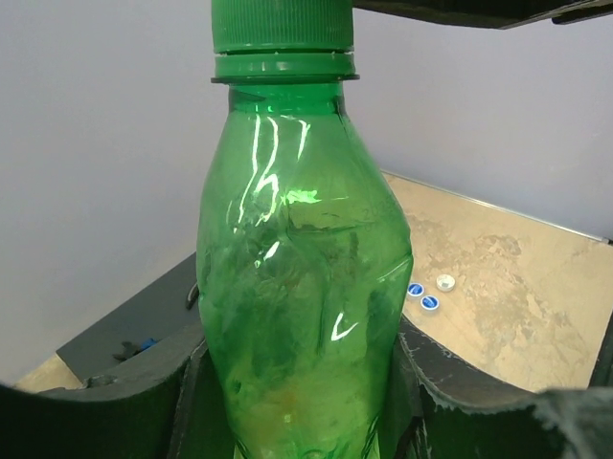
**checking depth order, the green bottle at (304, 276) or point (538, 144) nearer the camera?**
the green bottle at (304, 276)

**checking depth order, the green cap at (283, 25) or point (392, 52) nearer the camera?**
the green cap at (283, 25)

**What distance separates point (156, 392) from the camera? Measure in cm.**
about 6.6cm

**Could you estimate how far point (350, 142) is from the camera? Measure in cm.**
about 9.6cm

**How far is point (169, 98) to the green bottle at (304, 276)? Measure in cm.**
about 68.0cm

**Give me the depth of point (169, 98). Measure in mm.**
about 691mm

